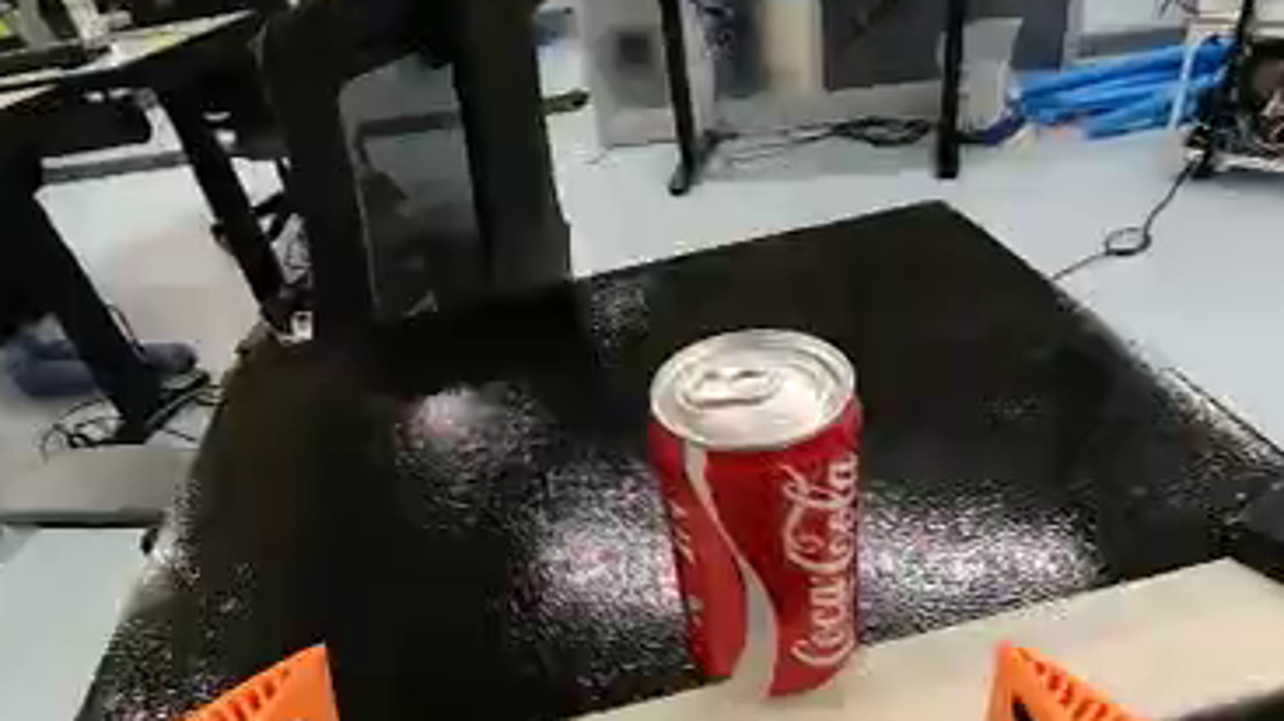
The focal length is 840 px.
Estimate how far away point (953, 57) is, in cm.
248.9
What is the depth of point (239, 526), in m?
0.402
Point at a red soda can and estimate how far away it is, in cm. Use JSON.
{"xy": [757, 512], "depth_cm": 21.7}
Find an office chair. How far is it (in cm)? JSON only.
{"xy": [418, 99], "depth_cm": 66.7}
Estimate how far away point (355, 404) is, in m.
0.473
